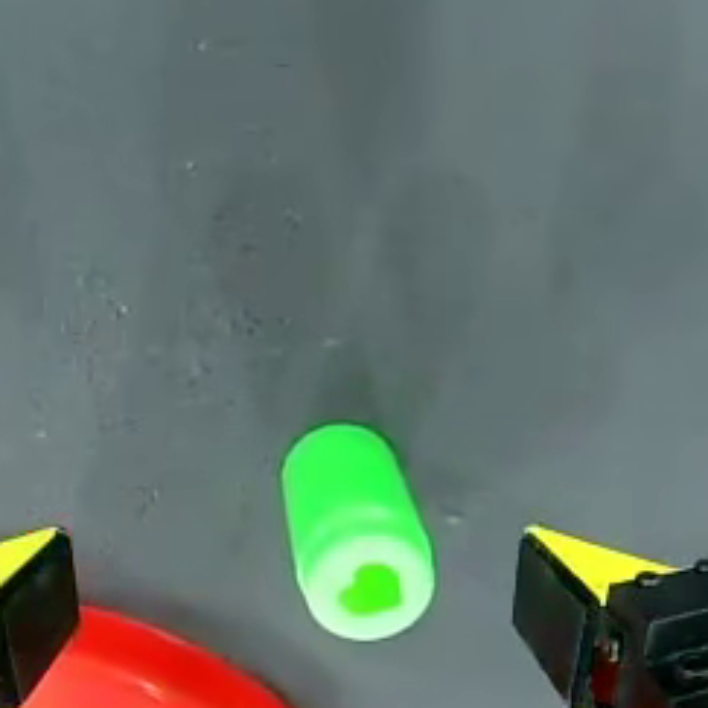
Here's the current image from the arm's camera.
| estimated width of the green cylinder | 23 mm |
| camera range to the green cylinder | 98 mm |
